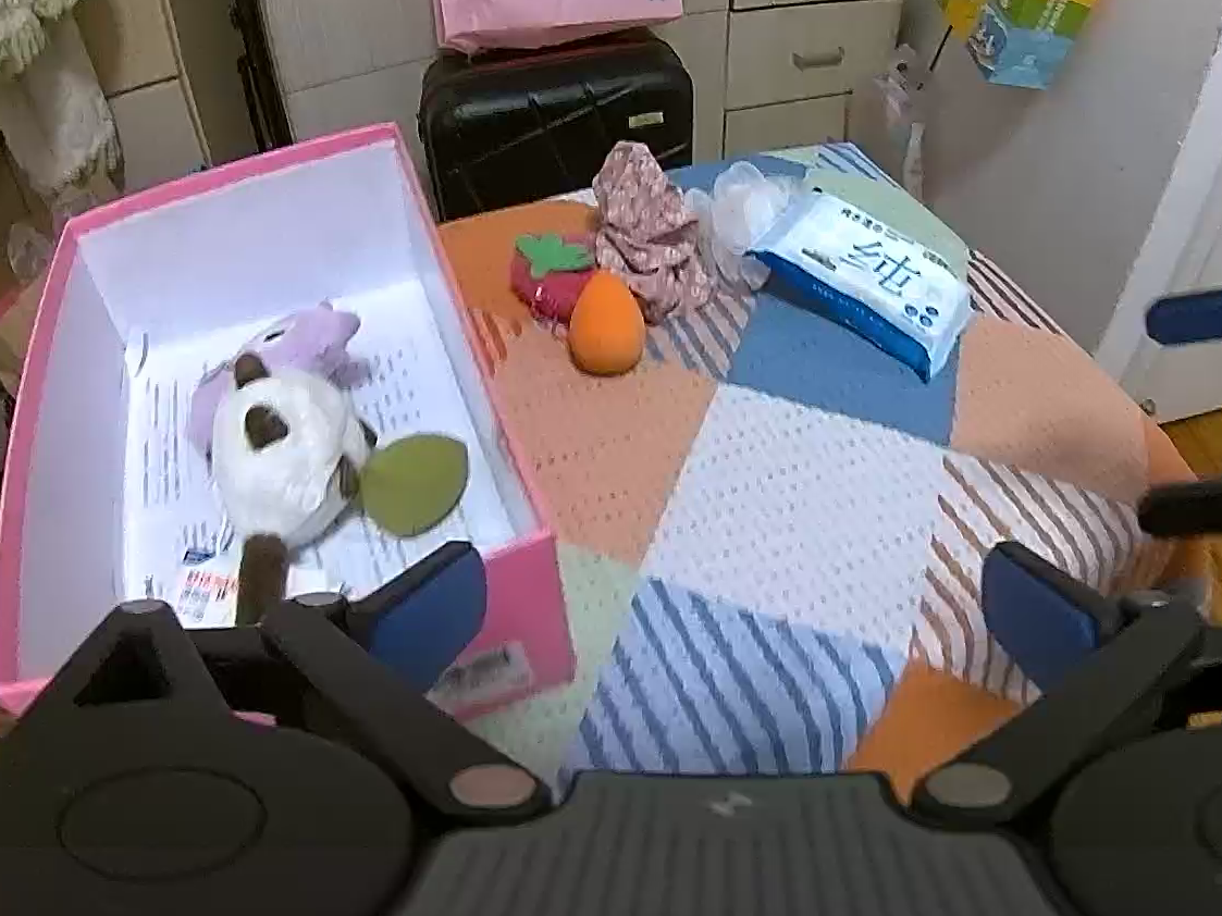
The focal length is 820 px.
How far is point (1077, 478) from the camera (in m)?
0.40
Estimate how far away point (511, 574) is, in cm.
23.3
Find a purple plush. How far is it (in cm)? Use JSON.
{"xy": [308, 341], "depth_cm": 35.8}
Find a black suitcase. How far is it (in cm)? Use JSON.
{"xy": [513, 128], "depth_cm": 96.9}
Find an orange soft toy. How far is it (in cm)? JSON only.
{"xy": [604, 321], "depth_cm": 41.4}
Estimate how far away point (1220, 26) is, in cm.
75.2
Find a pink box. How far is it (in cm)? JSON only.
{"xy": [157, 281], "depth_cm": 38.4}
